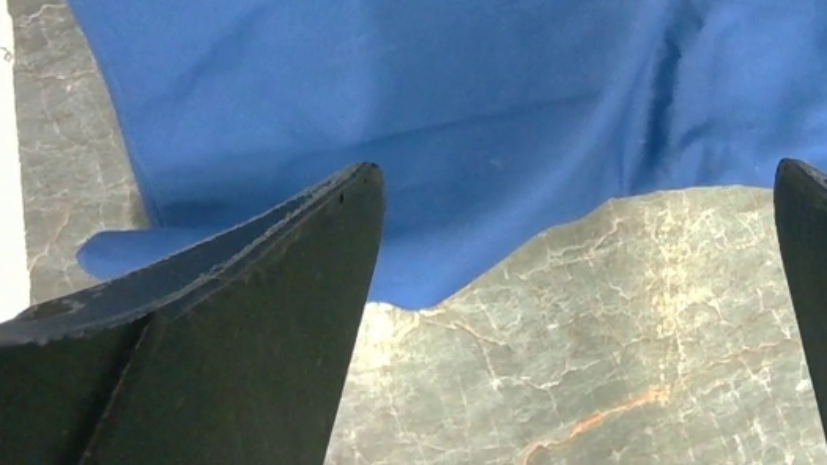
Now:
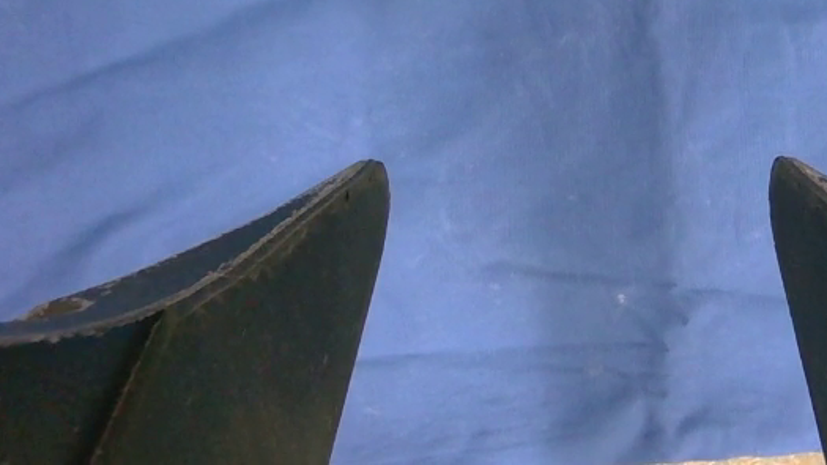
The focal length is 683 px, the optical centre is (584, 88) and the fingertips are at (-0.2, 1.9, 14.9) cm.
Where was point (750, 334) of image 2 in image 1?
[758, 45]
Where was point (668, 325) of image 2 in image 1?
[684, 29]
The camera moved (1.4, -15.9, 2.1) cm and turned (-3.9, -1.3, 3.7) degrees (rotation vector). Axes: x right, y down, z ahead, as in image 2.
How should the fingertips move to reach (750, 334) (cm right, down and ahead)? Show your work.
In image 1: (758, 45)
Lens distortion: small
Without the rotation = (758, 45) rotated by (3.9, 1.3, -3.7) degrees = (771, -14)
Disparity in y = -14 - 334 = -348 px
Pixels from centre = -14 - 88 = -102 px
Depth = (focal length * move down - pixels from centre * move ahead) / disparity = (683 * (-15.9) - (-102) * 2.1) / (-348) = (-10859.7 - (-214.2)) / (-348) = -10645.5 / (-348) = 30.6 cm
Right of the camera = (x - centre x) * depth / focal length = (750 - 584) * 30.6 / 683 = 7.4 cm
Down from the camera = (y - centre y) * depth / focal length = (334 - 88) * 30.6 / 683 = 11.0 cm
From the fingertips = (right, down, depth) - fingertips = (7.4, 11.0, 30.6) - (-0.2, 1.9, 14.9) = (7.6, 9.1, 15.7) cm
Would the fingertips close on that exact spot? no
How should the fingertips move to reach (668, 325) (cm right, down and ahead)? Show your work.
In image 1: (684, 29)
Lens distortion: small
Without the rotation = (684, 29) rotated by (3.9, 1.3, -3.7) degrees = (695, -25)
Disparity in y = -25 - 325 = -350 px
Pixels from centre = -25 - 88 = -113 px
Depth = (focal length * move down - pixels from centre * move ahead) / disparity = (683 * (-15.9) - (-113) * 2.1) / (-350) = (-10859.7 - (-237.3)) / (-350) = -10622.4 / (-350) = 30.3 cm
Right of the camera = (x - centre x) * depth / focal length = (668 - 584) * 30.3 / 683 = 3.7 cm
Down from the camera = (y - centre y) * depth / focal length = (325 - 88) * 30.3 / 683 = 10.5 cm
From the fingertips = (right, down, depth) - fingertips = (3.7, 10.5, 30.3) - (-0.2, 1.9, 14.9) = (3.9, 8.6, 15.4) cm
Would the fingertips close on that exact spot? no
